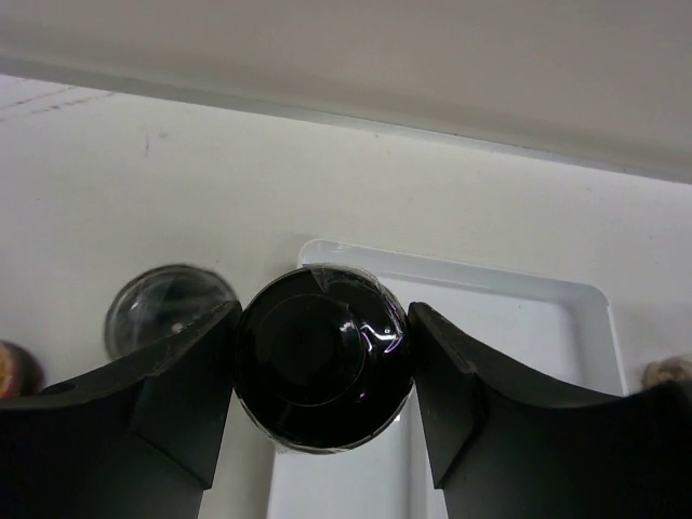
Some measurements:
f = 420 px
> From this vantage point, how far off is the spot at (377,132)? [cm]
45.1
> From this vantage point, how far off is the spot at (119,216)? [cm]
35.6
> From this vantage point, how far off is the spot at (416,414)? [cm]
32.5
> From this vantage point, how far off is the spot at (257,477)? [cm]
29.2
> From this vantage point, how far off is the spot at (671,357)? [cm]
39.8
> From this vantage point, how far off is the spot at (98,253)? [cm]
33.9
